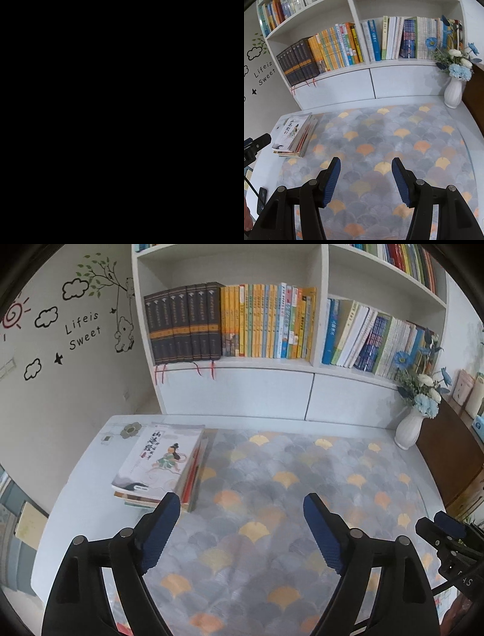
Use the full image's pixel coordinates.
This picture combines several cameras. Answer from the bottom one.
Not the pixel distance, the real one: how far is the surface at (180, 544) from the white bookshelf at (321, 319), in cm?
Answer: About 60.3 centimetres
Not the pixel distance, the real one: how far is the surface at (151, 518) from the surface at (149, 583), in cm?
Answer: About 30.3 centimetres
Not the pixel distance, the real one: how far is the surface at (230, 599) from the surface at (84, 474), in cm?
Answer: About 54.4 centimetres
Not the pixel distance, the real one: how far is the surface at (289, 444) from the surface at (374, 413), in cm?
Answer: About 35.4 centimetres
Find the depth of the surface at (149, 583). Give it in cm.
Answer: About 24.5 centimetres
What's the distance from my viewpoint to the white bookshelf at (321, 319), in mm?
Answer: About 358 millimetres
